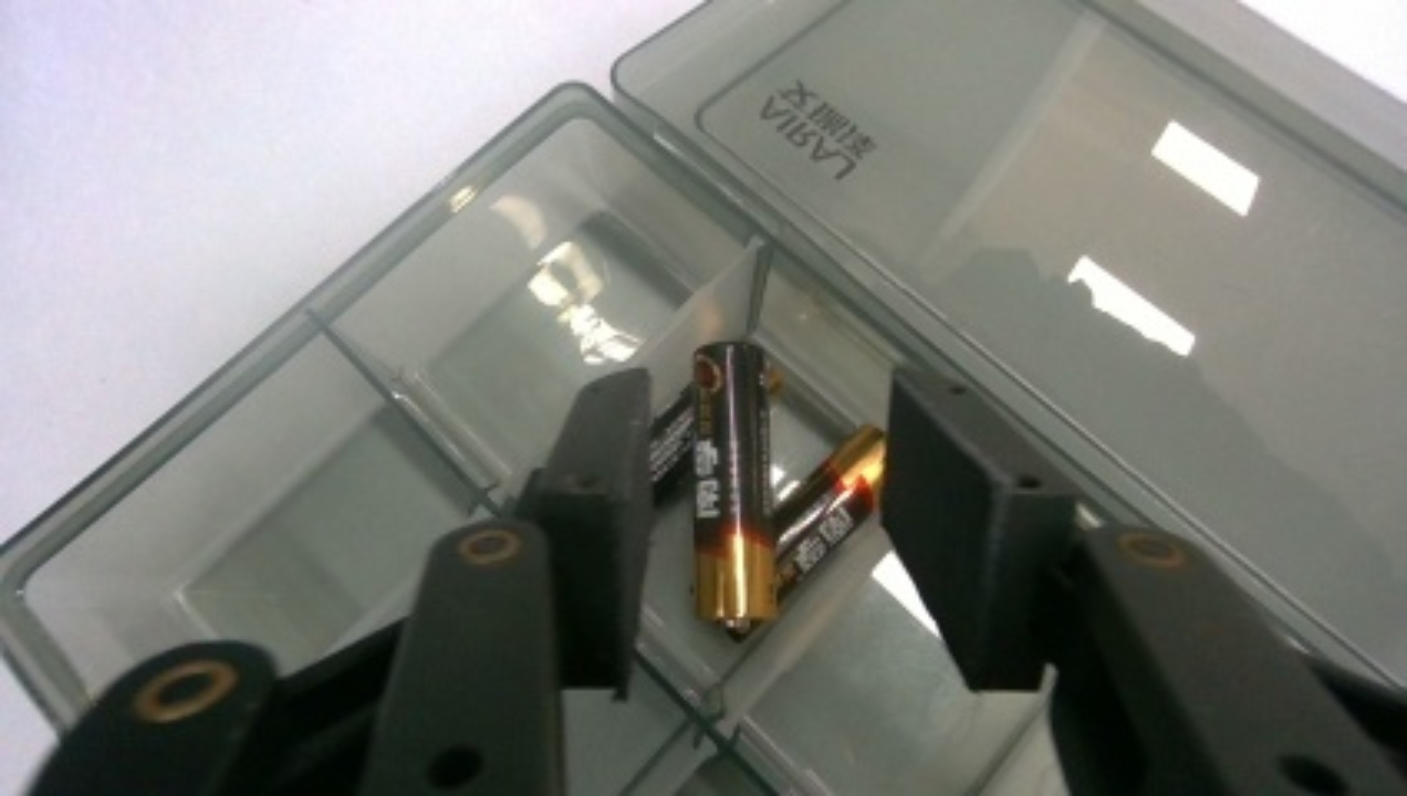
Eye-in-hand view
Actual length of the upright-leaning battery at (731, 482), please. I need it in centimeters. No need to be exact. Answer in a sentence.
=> The longest visible dimension of the upright-leaning battery at (731, 482) is 5 centimeters.
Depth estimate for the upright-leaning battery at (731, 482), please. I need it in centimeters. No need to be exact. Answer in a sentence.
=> The upright-leaning battery at (731, 482) is at a depth of 13 centimeters.
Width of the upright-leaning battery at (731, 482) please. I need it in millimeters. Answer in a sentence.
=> The physical width of the upright-leaning battery at (731, 482) comes out to 13 millimeters.
